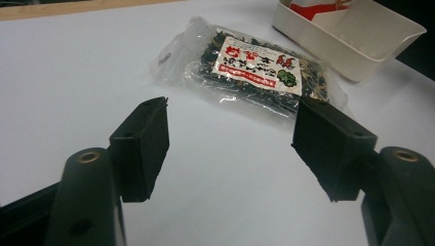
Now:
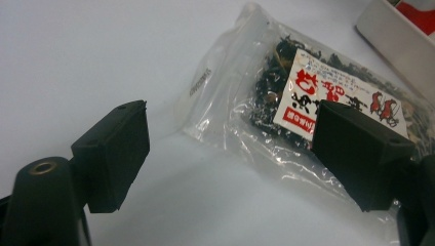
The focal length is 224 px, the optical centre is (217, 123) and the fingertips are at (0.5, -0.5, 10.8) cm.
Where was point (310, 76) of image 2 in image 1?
[235, 49]
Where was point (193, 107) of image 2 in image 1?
[162, 70]
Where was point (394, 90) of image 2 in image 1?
[296, 55]
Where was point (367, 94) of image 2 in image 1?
[274, 56]
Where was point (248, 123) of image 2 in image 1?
[197, 74]
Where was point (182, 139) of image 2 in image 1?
[157, 87]
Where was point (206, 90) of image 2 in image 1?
[169, 63]
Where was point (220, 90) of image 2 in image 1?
[178, 61]
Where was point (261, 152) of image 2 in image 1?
[207, 89]
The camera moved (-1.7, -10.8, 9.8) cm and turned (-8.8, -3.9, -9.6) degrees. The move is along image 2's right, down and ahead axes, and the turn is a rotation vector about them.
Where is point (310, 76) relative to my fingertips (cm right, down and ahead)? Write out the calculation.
Match in image 1: (235, 49)
Lens distortion: small
Corrected for the turn = (235, 49) rotated by (8.8, 3.9, 9.6) degrees = (268, 13)
Disparity in y = 13 - 76 = -63 px
Pixels from centre = 13 - 123 = -110 px
Depth = (focal length * move down - pixels from centre * move ahead) / disparity = (224 * (-10.8) - (-110) * 9.8) / (-63) = (-2419.2 - (-1078)) / (-63) = -1341.2 / (-63) = 21.3 cm
Right of the camera = (x - centre x) * depth / focal length = (310 - 217) * 21.3 / 224 = 8.8 cm
Down from the camera = (y - centre y) * depth / focal length = (76 - 123) * 21.3 / 224 = -4.5 cm
From the fingertips = (right, down, depth) - fingertips = (8.8, -4.5, 21.3) - (0.5, -0.5, 10.8) = (8.3, -4.0, 10.5) cm
Between the fingers? no
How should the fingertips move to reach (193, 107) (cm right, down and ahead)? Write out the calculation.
Match in image 1: (162, 70)
Lens distortion: small
Corrected for the turn = (162, 70) rotated by (8.8, 3.9, 9.6) degrees = (188, 25)
Disparity in y = 25 - 107 = -82 px
Pixels from centre = 25 - 123 = -98 px
Depth = (focal length * move down - pixels from centre * move ahead) / disparity = (224 * (-10.8) - (-98) * 9.8) / (-82) = (-2419.2 - (-960.4)) / (-82) = -1458.8 / (-82) = 17.8 cm
Right of the camera = (x - centre x) * depth / focal length = (193 - 217) * 17.8 / 224 = -1.9 cm
Down from the camera = (y - centre y) * depth / focal length = (107 - 123) * 17.8 / 224 = -1.3 cm
From the fingertips = (right, down, depth) - fingertips = (-1.9, -1.3, 17.8) - (0.5, -0.5, 10.8) = (-2.4, -0.8, 7.0) cm
Between the fingers? no
